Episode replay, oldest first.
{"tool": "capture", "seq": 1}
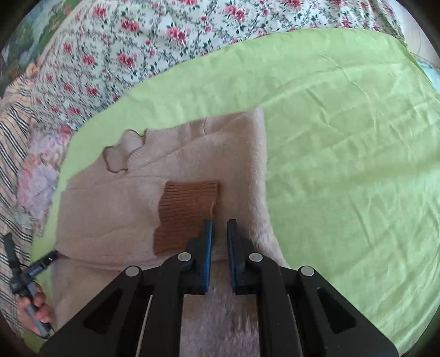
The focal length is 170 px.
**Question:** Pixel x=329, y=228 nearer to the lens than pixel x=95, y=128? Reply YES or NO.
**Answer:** YES

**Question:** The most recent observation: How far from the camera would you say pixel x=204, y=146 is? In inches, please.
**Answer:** 7.7

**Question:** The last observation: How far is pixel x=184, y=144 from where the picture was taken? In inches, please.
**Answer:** 8.9

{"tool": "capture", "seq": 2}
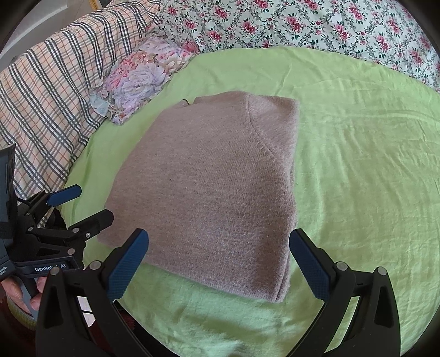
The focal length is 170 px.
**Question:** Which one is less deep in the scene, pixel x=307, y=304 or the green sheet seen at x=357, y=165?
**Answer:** pixel x=307, y=304

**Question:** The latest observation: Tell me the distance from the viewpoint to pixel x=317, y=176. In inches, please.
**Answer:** 7.4

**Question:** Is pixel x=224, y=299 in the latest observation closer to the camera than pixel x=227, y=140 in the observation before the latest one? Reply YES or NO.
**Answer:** YES

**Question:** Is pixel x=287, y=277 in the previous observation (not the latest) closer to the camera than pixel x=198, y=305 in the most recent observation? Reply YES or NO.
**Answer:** YES

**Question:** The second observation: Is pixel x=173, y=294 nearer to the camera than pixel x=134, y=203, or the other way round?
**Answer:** pixel x=173, y=294

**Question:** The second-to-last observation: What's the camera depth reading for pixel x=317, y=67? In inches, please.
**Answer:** 7.7

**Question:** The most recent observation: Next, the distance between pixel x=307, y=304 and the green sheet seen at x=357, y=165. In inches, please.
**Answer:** 7.3

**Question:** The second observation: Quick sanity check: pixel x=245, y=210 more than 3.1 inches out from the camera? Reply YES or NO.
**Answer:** YES

